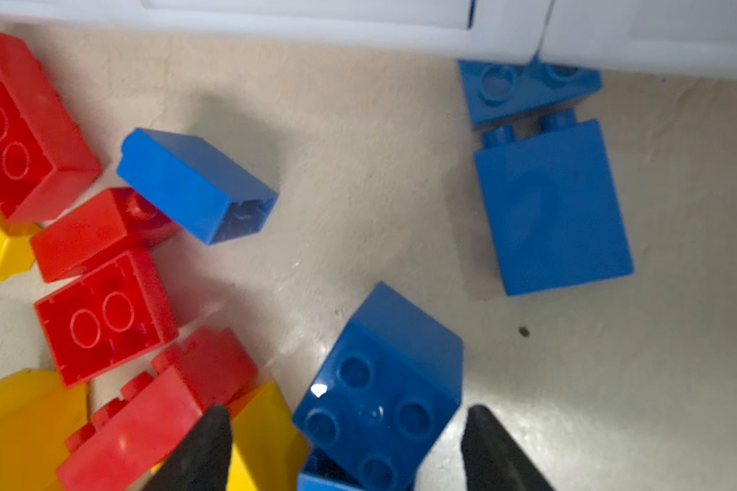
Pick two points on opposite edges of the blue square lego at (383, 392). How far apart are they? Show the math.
Physical span ≈ 3.1 cm
Opposite edges: (326, 357), (442, 428)
Span in the image = √((442 − 326)² + (428 − 357)²) = 136 px
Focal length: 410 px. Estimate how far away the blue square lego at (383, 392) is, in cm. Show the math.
Distance = focal length × physical span / span in the image = 410 × 3.1 / 136 = 9.3 cm
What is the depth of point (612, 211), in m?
0.106
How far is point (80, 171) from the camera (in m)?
0.156
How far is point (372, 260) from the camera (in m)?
0.139
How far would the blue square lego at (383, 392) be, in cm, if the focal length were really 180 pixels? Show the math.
Distance = focal length × physical span / span in the image = 180 × 3.1 / 136 = 4.1 cm
